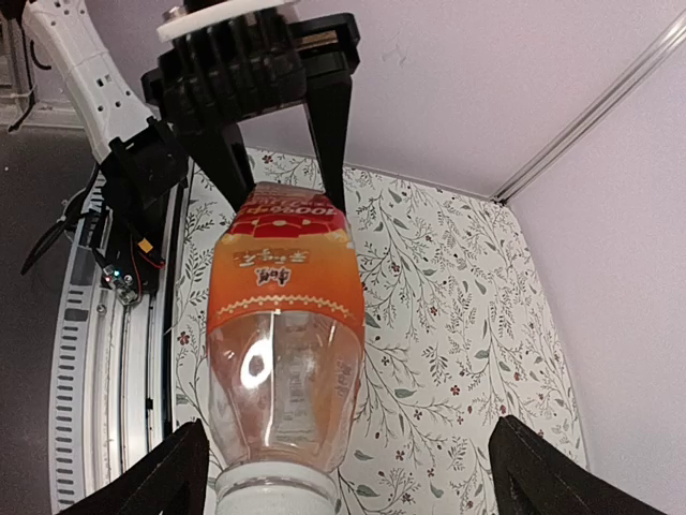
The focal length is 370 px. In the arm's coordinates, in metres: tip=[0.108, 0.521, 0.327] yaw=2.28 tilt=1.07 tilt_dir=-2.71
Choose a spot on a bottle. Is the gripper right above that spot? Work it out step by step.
Bottle: pixel (286, 303)
Spot straight below the gripper: (346, 443)
Error right in the picture ≈ -0.022 m
Error up in the picture ≈ 0.036 m
Picture right, in the arm's axes = (cos(yaw), sin(yaw)) = (cos(2.28), sin(2.28)) = (-0.651, 0.759)
Picture up, in the arm's axes = (-sin(yaw), cos(yaw)) = (-0.759, -0.651)
Move = error right × picture right + error up × picture up = -0.022 × (-0.651, 0.759) + 0.036 × (-0.759, -0.651) = (-0.013, -0.040) m
New position = tip + move = (0.108, 0.521) + (-0.013, -0.040) = (0.095, 0.481) m
Length of the move = √((-0.013)² + (-0.040)²) = 0.042 m
Lined up (within 0.02 m)? 0.042 ≥ 0.02, so no
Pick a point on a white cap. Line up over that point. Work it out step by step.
White cap: pixel (263, 487)
Spot straight below the gripper: (346, 443)
Error right in the picture ≈ -0.027 m
Error up in the picture ≈ -0.013 m
Picture right, in the arm's axes = (cos(yaw), sin(yaw)) = (cos(2.28), sin(2.28)) = (-0.651, 0.759)
Picture up, in the arm's axes = (-sin(yaw), cos(yaw)) = (-0.759, -0.651)
Move = error right × picture right + error up × picture up = -0.027 × (-0.651, 0.759) + (-0.013) × (-0.759, -0.651) = (0.027, -0.012) m
New position = tip + move = (0.108, 0.521) + (0.027, -0.012) = (0.135, 0.509) m
Length of the move = √(0.027² + (-0.012)²) = 0.030 m
Lined up before moving (within 0.02 m)? 0.030 ≥ 0.02, so no
